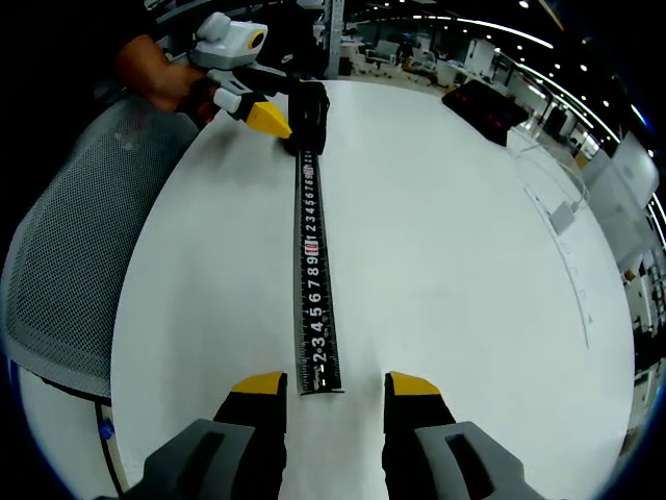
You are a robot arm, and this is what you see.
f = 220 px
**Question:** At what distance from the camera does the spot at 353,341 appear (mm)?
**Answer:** 145 millimeters

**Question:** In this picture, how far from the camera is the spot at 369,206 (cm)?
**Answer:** 20.2 centimeters

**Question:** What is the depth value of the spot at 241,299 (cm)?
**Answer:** 15.4 centimeters

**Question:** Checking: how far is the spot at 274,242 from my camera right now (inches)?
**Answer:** 7.0 inches

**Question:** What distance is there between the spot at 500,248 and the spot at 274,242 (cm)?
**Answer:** 23.2 centimeters

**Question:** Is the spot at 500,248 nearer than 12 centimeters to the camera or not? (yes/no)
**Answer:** no

